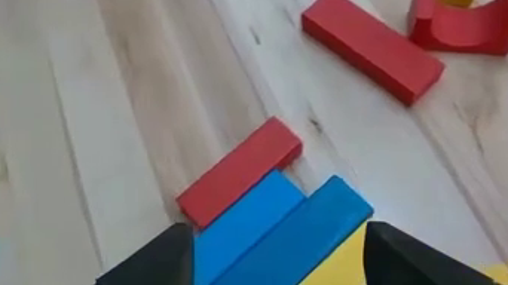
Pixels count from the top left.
If I push the red block at <340, 25> from its right side, will it move away from the centre or toward the centre of the photo?
Toward the centre.
The red block at <340, 25> sits toward which compass direction, east or west, if this photo was taken with the camera level and looking south?
West.
